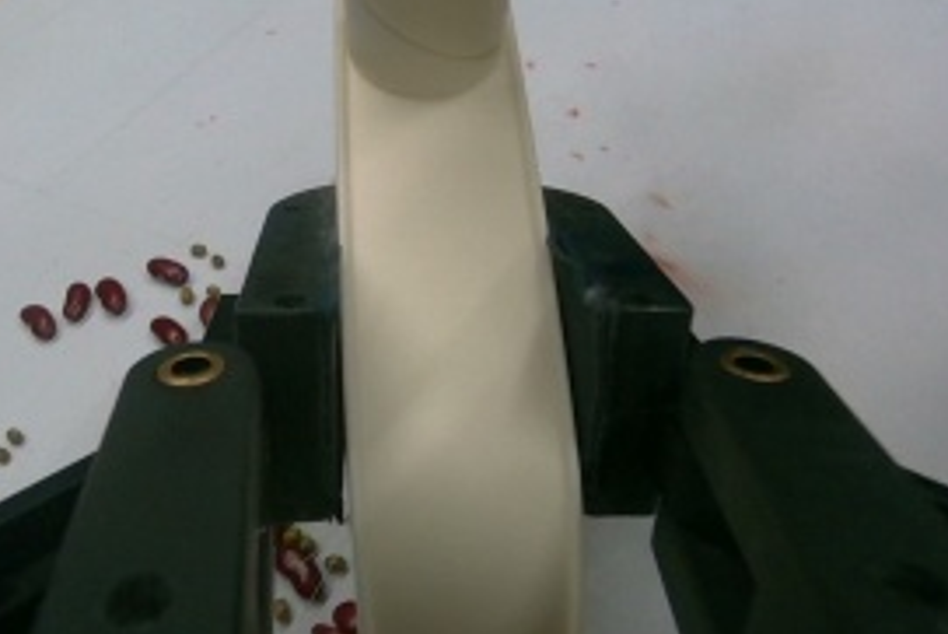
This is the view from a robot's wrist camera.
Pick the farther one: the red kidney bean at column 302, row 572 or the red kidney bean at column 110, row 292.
the red kidney bean at column 110, row 292
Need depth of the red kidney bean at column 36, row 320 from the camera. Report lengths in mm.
around 248 millimeters
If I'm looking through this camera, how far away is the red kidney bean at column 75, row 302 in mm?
around 252 millimeters
